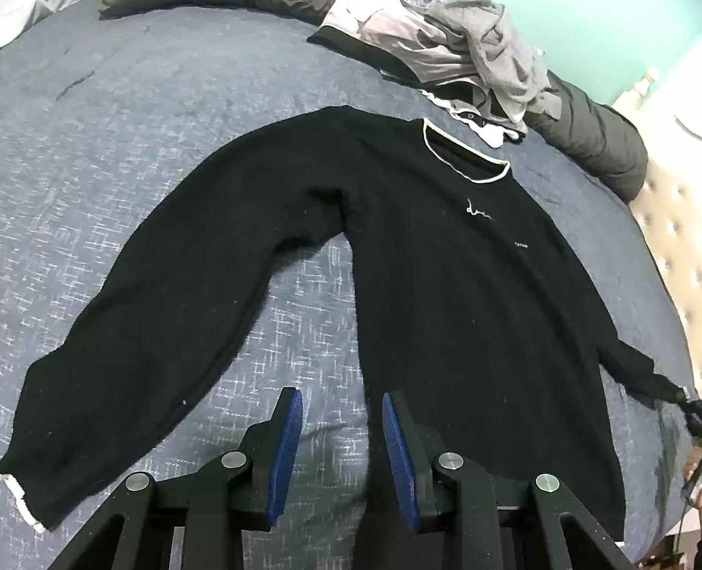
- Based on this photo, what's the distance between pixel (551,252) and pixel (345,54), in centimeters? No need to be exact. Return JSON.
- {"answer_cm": 52}
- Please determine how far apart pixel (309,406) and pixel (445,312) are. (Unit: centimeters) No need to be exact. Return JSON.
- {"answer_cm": 15}
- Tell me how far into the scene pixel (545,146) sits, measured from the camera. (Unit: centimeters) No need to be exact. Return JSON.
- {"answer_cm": 78}
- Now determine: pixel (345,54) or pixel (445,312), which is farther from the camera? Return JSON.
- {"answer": "pixel (345,54)"}
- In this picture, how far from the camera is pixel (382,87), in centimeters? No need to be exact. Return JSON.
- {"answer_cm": 52}
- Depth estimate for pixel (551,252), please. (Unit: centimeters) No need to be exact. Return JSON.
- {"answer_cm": 44}
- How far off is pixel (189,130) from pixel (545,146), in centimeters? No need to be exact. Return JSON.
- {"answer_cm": 91}
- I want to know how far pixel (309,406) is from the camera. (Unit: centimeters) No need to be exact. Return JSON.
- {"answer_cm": 22}
